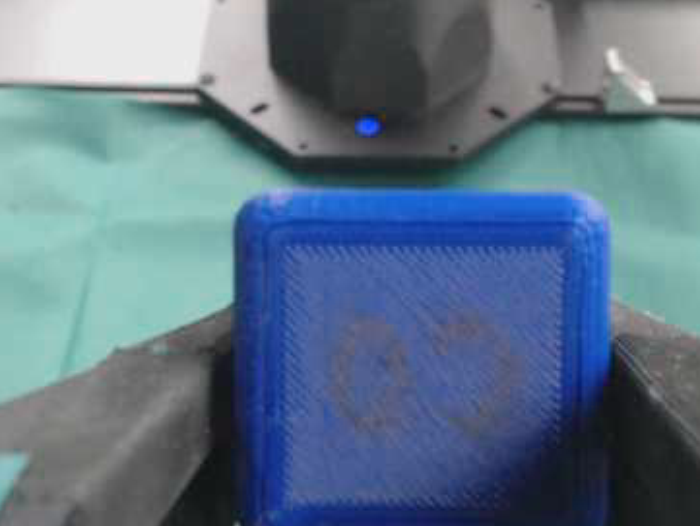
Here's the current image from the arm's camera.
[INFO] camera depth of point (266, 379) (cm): 13.4
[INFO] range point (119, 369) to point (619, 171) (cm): 54.8
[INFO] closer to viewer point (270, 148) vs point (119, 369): point (119, 369)
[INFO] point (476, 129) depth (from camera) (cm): 64.4
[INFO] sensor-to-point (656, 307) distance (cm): 58.6
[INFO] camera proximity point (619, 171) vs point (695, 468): point (695, 468)
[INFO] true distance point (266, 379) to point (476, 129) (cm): 52.2
